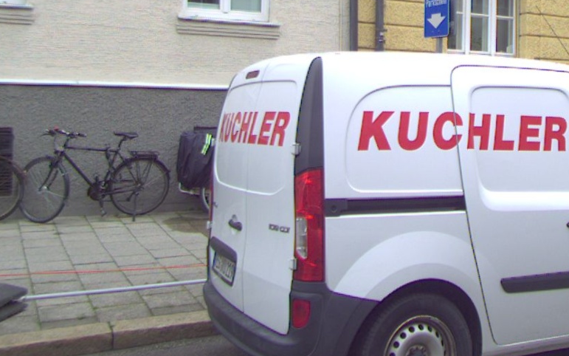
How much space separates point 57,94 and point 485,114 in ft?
20.8

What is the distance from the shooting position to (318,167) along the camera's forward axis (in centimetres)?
332

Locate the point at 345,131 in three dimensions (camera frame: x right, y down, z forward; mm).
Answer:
(292, -207, 3400)

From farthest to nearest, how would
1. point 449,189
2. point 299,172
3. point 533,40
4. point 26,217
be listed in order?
point 533,40 → point 26,217 → point 449,189 → point 299,172

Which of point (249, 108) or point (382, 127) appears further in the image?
point (249, 108)

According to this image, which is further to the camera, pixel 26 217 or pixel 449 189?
pixel 26 217

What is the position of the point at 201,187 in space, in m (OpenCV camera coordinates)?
(-0.51, 0.05, 4.73)

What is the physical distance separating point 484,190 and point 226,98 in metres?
1.53

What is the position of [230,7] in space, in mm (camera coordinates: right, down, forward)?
(-711, -2205, 9750)

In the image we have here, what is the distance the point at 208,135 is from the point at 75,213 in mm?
4730

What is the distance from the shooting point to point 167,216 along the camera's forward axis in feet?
29.7

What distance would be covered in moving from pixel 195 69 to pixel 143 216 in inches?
76.9

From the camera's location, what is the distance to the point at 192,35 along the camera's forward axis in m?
9.38

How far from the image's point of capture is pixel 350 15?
32.8 ft

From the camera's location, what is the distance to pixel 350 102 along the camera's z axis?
11.2 ft

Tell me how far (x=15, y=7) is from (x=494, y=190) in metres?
6.77

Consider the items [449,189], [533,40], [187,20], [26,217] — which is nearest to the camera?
[449,189]

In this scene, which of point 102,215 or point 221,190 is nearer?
point 221,190

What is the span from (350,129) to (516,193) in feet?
3.16

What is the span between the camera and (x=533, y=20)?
11.4 metres

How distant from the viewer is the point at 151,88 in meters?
9.24

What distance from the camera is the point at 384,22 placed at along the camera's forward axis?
1034 centimetres

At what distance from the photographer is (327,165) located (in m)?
3.33
